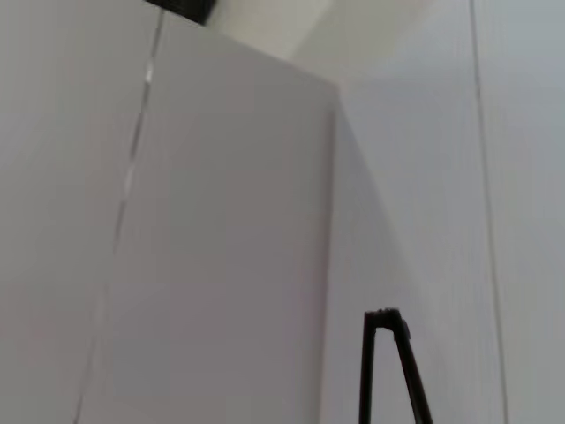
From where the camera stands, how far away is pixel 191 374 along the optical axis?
2.710 ft

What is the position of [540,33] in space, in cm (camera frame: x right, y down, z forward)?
(28.9, -20.7, 61.9)

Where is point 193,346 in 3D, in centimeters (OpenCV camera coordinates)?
(-14.8, 20.9, 84.1)

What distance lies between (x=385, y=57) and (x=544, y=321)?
53.3 centimetres

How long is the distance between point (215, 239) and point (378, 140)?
0.320 m

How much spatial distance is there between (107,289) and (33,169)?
20.8 cm

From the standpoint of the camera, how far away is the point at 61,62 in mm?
848

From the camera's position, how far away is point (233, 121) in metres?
0.964

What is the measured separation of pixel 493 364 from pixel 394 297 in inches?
7.93

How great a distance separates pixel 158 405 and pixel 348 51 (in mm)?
721

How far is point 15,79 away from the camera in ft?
2.665

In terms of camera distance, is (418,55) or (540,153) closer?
(540,153)

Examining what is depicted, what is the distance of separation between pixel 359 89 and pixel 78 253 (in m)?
0.559

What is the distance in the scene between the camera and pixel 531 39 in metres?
0.630

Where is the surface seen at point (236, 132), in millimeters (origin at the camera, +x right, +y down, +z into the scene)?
(-94, -147, 963)

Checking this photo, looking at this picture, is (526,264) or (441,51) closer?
(526,264)

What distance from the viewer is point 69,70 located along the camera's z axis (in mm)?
849

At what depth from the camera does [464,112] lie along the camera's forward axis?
28.21 inches

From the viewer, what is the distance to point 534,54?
622mm

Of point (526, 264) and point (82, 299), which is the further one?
point (82, 299)

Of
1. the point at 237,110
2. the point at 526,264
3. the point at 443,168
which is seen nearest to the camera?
the point at 526,264

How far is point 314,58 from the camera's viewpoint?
1188mm

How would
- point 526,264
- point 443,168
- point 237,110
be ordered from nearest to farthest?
point 526,264
point 443,168
point 237,110
